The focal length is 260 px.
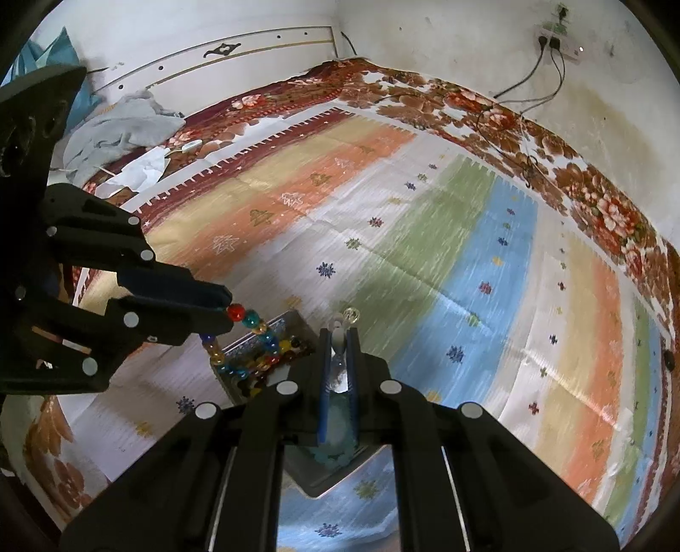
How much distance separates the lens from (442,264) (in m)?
0.35

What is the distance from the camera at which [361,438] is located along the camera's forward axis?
0.222 feet

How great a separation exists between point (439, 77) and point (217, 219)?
1018mm

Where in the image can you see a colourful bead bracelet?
[272, 361]

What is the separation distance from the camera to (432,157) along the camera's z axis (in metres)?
0.51

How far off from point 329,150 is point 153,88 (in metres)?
0.66

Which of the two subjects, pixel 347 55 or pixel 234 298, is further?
pixel 347 55

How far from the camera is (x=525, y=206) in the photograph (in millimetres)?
452

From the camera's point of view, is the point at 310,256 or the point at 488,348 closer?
the point at 488,348

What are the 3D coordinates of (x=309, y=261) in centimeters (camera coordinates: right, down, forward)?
(-3.9, -1.8, 33.6)

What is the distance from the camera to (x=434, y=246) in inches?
14.27

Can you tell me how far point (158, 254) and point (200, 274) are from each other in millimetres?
90

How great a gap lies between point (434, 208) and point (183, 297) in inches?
15.84

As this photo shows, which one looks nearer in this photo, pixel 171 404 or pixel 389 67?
pixel 171 404

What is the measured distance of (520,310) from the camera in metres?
0.31

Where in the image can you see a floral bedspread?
[594, 200]

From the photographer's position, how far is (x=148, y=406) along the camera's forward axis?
0.654 ft

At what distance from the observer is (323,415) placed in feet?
0.24

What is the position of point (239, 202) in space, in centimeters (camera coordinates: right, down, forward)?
(-16.4, -11.7, 39.1)
